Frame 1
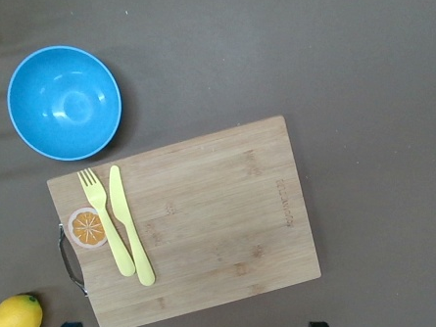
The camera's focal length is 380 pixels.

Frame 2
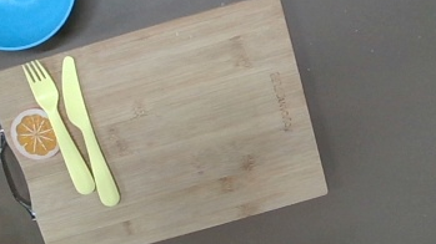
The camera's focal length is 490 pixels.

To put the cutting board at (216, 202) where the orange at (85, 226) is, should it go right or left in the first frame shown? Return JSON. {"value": "left"}
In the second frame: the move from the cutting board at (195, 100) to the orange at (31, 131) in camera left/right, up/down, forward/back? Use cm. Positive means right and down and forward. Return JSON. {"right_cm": -17.8, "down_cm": 3.4, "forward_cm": -0.3}
